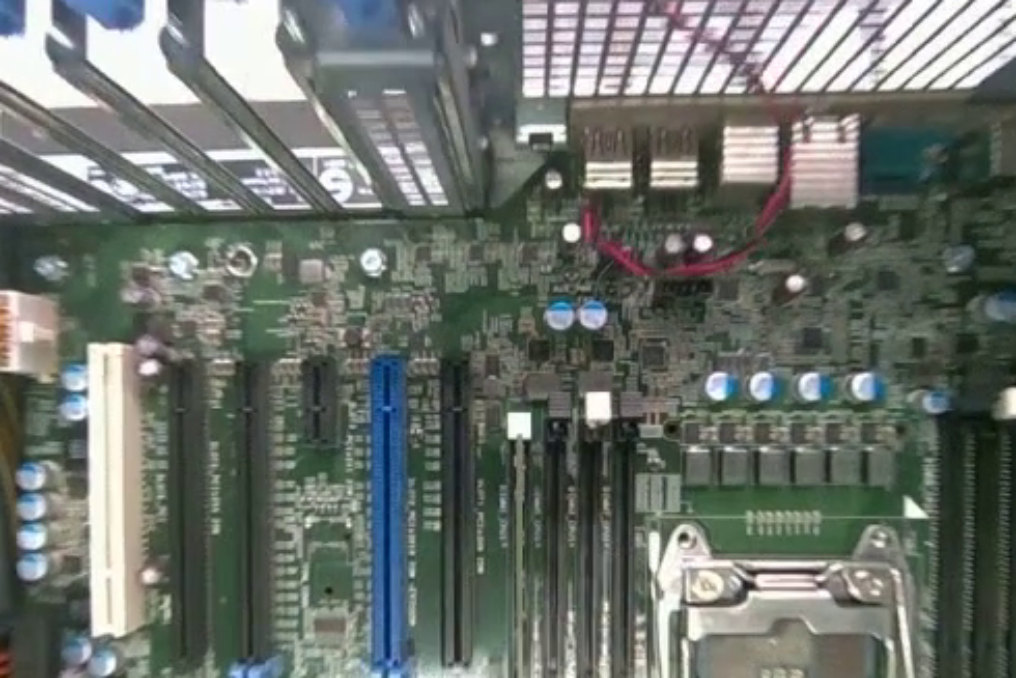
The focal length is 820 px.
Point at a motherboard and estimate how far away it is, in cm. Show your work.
Location: (372, 482)
Endpoints: (22, 533), (946, 503)
Apparent size = sqrt((946 - 22)^2 + (533 - 503)^2) = 924 px
Actual size ≈ 27.4 cm
Depth = focal length * actual size / apparent size = 820 * 27.4 / 924 = 24.3 cm
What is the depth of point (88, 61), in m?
0.14
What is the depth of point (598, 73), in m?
0.19
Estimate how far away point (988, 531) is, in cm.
23.5
